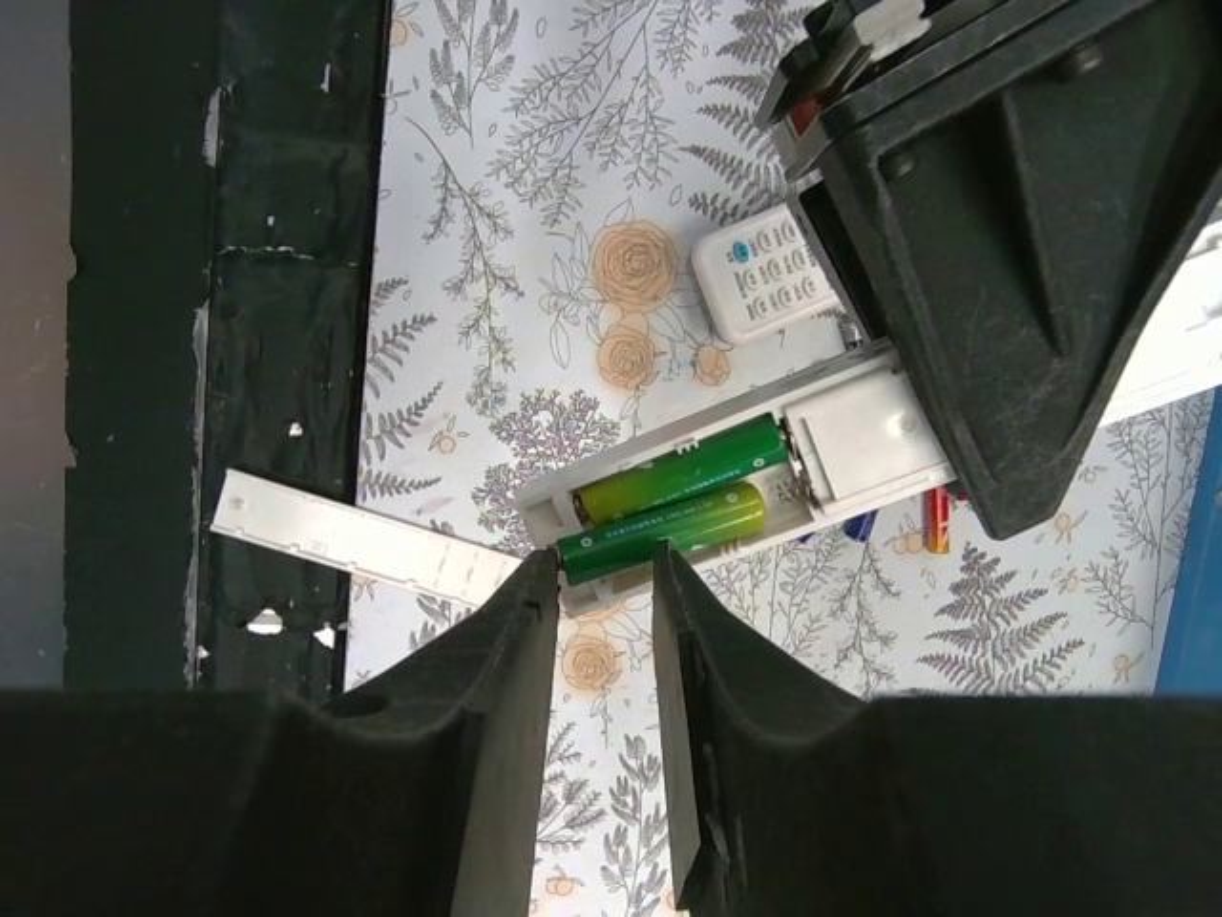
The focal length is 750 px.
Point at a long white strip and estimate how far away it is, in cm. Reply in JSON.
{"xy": [363, 543], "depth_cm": 33.9}
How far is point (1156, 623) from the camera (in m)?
0.393
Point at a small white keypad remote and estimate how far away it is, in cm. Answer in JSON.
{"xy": [760, 281], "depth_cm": 32.0}
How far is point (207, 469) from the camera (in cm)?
32.9
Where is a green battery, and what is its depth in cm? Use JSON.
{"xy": [749, 447], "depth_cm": 14.8}
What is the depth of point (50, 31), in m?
0.298
